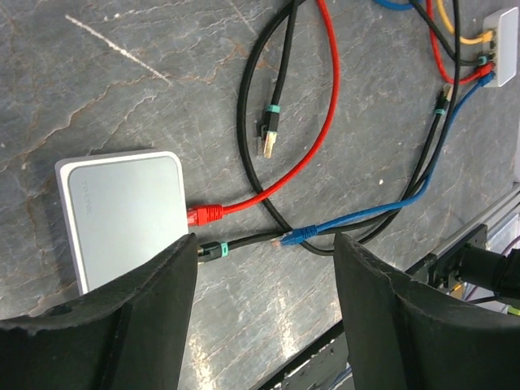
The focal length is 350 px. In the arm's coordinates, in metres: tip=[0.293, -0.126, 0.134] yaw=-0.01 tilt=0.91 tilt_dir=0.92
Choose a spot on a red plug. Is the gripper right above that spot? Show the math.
Red plug: at (205, 214)
Spot straight below the gripper: (169, 200)
Offset right in the picture ≈ 0.030 m
Offset up in the picture ≈ -0.017 m
Picture right, in the arm's axes = (cos(yaw), sin(yaw)) = (cos(-0.01), sin(-0.01)) = (1.000, -0.010)
Picture up, in the arm's axes = (-sin(yaw), cos(yaw)) = (0.010, 1.000)
Move = offset right * picture right + offset up * picture up = 0.030 * (1.000, -0.010) + (-0.017) * (0.010, 1.000) = (0.030, -0.017) m
New position = tip + move = (0.293, -0.126) + (0.030, -0.017) = (0.323, -0.143) m
Length of the move = sqrt(0.030^2 + (-0.017)^2) = 0.034 m
Lined up (within 0.02 m)? 0.034 >= 0.02, so no
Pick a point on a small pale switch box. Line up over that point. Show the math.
Small pale switch box: at (123, 215)
Spot straight below the gripper: (169, 200)
Offset right in the picture ≈ -0.030 m
Offset up in the picture ≈ -0.005 m
Picture right, in the arm's axes = (cos(yaw), sin(yaw)) = (cos(-0.01), sin(-0.01)) = (1.000, -0.010)
Picture up, in the arm's axes = (-sin(yaw), cos(yaw)) = (0.010, 1.000)
Move = offset right * picture right + offset up * picture up = -0.030 * (1.000, -0.010) + (-0.005) * (0.010, 1.000) = (-0.030, -0.005) m
New position = tip + move = (0.293, -0.126) + (-0.030, -0.005) = (0.263, -0.131) m
Length of the move = sqrt((-0.030)^2 + (-0.005)^2) = 0.030 m
Lined up to begin with (within 0.02 m)? 0.030 >= 0.02, so no
